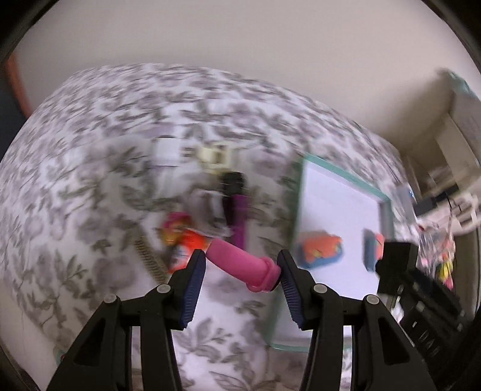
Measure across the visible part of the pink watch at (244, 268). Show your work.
Physical size ~ 5.0 cm
Opposite edges: (205, 253), (280, 282)
Size in the image = sqrt((280 - 205)**2 + (282 - 253)**2) = 80 px
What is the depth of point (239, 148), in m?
0.299
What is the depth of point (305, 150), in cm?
32.9
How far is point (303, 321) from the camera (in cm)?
6.2
